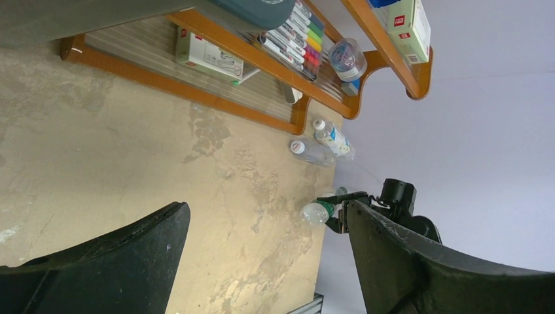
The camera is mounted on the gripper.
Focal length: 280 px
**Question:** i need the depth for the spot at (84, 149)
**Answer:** Along the camera's viewing axis, the spot at (84, 149) is 14.2 inches out.

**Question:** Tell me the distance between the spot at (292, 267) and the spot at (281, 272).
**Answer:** The segment joining the spot at (292, 267) and the spot at (281, 272) has a length of 2.0 inches.

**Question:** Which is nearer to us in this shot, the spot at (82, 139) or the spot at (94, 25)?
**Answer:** Of the spot at (82, 139) and the spot at (94, 25), nearest the camera position is the spot at (94, 25).

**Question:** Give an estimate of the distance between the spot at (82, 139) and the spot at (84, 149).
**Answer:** distance from the spot at (82, 139) to the spot at (84, 149) is roughly 0.5 inches

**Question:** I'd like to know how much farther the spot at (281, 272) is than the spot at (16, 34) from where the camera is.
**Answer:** In this image, the spot at (281, 272) is behind the spot at (16, 34) by roughly 19.6 inches.

